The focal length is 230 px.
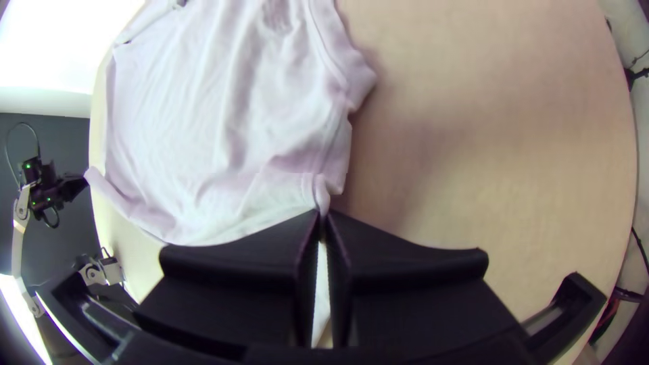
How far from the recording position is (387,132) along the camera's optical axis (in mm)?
147

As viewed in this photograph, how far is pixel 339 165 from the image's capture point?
0.15m

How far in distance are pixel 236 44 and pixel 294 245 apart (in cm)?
19.1

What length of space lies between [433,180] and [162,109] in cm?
31.2

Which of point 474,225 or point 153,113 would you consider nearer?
point 474,225

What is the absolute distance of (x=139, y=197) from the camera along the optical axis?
0.865 ft

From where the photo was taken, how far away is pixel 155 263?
267mm

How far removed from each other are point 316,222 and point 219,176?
13.8cm

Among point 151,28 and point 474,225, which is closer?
point 474,225

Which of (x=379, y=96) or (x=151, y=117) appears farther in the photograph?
(x=151, y=117)

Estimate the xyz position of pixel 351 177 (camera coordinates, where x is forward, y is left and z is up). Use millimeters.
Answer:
(154, -19, -16)

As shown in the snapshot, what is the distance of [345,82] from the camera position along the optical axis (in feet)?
0.48

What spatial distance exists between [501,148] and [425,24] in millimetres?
99

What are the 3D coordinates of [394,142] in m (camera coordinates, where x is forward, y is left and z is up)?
(0.145, -0.046, 0.007)

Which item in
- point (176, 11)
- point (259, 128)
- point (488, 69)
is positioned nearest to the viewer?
point (488, 69)

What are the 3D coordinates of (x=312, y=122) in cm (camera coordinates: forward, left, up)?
(15.4, 0.7, 2.1)

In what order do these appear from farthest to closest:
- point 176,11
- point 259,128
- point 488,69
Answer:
point 176,11 → point 259,128 → point 488,69

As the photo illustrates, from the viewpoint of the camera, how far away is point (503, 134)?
11.6 cm

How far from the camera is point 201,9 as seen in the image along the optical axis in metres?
0.23

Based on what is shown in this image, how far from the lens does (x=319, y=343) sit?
156mm

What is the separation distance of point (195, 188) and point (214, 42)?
155mm

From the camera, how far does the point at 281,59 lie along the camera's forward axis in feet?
0.55

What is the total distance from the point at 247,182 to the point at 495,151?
0.593 ft
